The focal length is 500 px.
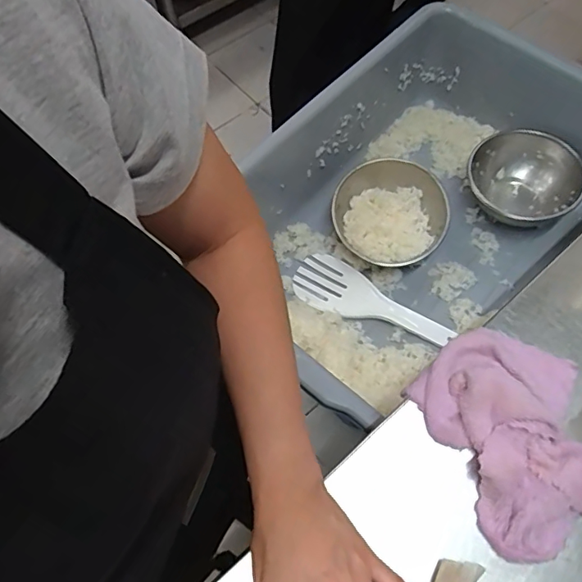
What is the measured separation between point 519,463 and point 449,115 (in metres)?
0.666

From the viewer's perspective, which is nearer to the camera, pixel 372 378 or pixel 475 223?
pixel 372 378

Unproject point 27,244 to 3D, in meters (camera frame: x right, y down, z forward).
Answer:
(-0.088, -0.016, 0.175)

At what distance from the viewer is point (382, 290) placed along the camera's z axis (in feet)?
2.484

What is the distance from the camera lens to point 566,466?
1.234ft

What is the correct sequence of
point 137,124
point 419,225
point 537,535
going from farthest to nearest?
point 419,225 → point 537,535 → point 137,124

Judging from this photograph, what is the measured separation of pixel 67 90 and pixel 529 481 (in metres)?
0.388

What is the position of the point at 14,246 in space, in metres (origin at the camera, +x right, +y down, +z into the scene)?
(-0.090, -0.015, 0.171)

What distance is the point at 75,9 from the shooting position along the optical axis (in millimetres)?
186

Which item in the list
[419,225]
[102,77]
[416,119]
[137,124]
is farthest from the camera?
[416,119]

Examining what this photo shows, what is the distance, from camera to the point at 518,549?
14.12 inches

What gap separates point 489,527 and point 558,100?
64.9 centimetres

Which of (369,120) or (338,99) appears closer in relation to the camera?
(338,99)

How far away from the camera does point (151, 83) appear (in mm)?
230

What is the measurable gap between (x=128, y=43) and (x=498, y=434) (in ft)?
1.193

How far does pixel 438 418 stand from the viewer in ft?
1.326

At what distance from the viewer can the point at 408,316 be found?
0.718 meters

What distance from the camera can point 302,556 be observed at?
1.085ft

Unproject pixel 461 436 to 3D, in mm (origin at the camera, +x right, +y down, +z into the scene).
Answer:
(139, 118, 400)

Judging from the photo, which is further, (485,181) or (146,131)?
(485,181)

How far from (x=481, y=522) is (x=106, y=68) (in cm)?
38.7

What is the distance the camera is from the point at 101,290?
20.2 cm

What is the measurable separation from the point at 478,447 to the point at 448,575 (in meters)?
0.095
